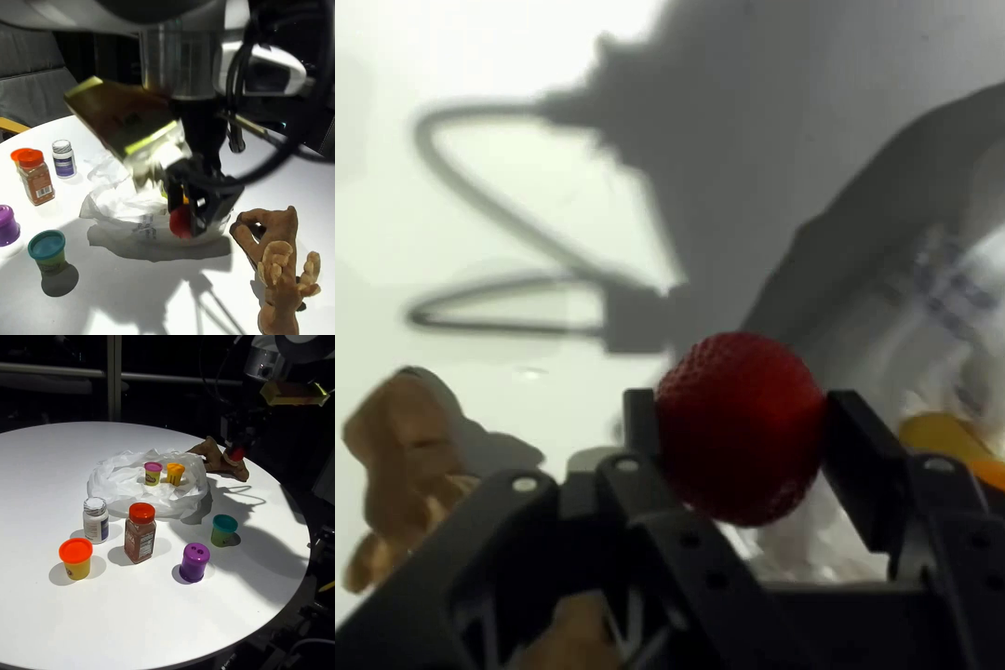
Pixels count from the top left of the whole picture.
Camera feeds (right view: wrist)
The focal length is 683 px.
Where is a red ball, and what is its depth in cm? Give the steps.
Pixel: (739, 401)
Opposite edges: (731, 523), (744, 332)
Size in the image = √((744 - 731)² + (523 - 332)²) = 191 px
True size ≈ 4.5 cm
Depth = focal length · true size / size in the image = 683 · 4.5 / 191 = 16.1 cm
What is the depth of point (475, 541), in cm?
10.2
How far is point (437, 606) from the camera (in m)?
0.089
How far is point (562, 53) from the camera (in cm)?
25.8
